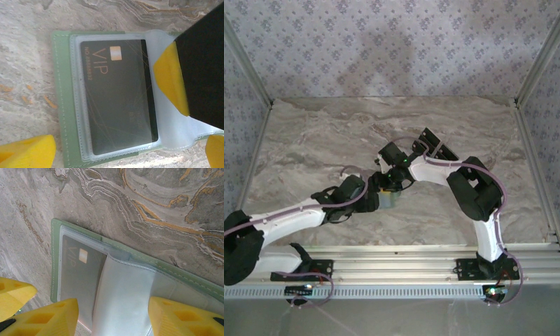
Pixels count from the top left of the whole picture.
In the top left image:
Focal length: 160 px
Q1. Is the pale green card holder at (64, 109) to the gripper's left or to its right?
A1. left

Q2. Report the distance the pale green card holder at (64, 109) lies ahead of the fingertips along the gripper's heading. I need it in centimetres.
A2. 3 cm

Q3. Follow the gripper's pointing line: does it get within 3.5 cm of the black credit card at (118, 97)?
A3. yes

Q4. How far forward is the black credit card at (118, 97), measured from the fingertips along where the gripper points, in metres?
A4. 0.04 m

